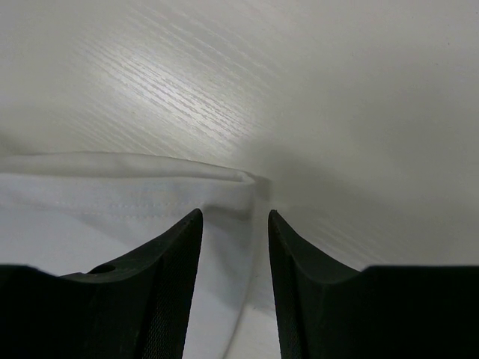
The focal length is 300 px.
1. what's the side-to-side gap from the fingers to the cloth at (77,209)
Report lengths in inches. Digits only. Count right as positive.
-3.8
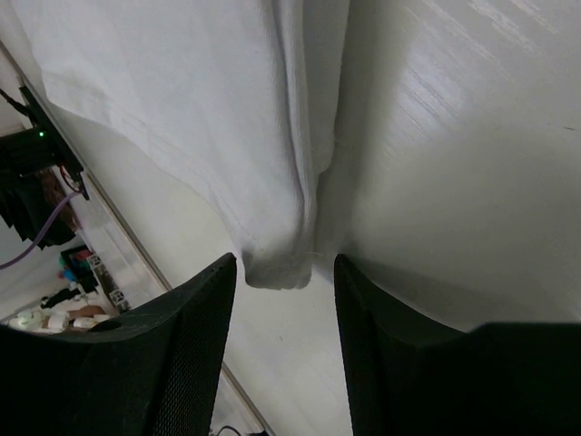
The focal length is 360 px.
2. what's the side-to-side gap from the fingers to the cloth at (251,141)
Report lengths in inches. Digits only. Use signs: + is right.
-0.4
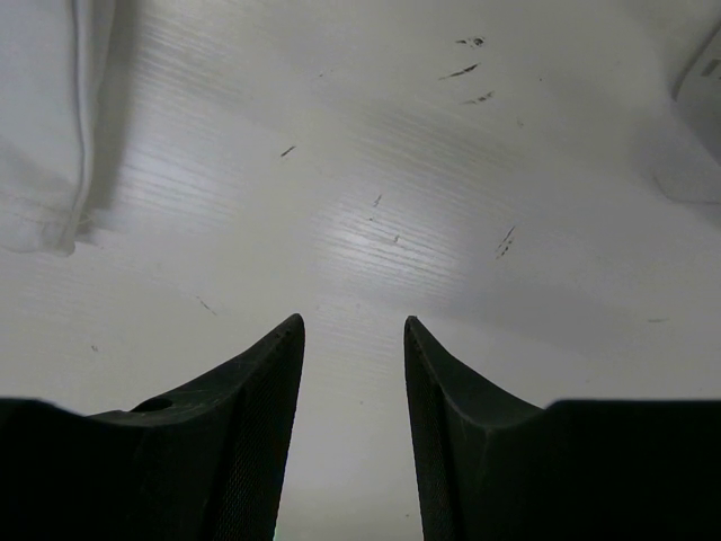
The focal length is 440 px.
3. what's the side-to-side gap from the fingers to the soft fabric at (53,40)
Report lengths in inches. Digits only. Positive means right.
-4.4
